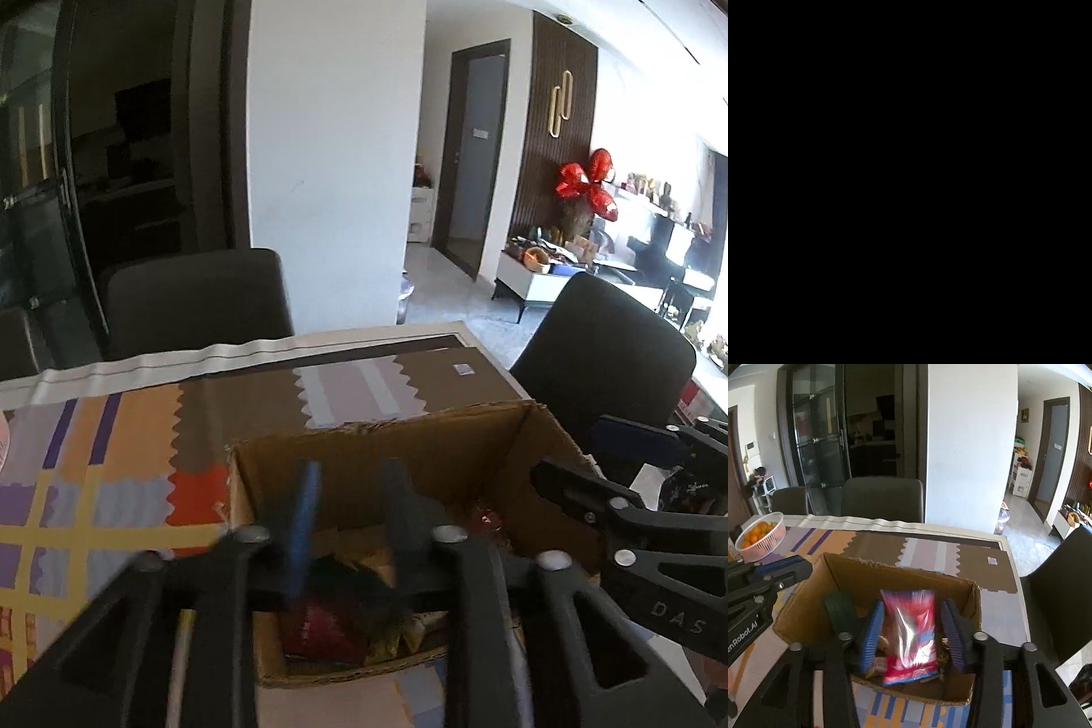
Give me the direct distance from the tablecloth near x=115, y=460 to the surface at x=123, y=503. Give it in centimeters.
7.1 cm
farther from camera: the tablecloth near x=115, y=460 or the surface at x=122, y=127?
the surface at x=122, y=127
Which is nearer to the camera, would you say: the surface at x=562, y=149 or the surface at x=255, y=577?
the surface at x=255, y=577
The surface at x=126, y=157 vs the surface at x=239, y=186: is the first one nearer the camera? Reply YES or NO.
NO
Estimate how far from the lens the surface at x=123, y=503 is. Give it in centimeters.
28.9 cm
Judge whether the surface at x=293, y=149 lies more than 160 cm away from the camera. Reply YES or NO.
NO
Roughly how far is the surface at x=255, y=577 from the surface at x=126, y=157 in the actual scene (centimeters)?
366.2 cm
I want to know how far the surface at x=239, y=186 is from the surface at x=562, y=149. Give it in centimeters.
220.5 cm
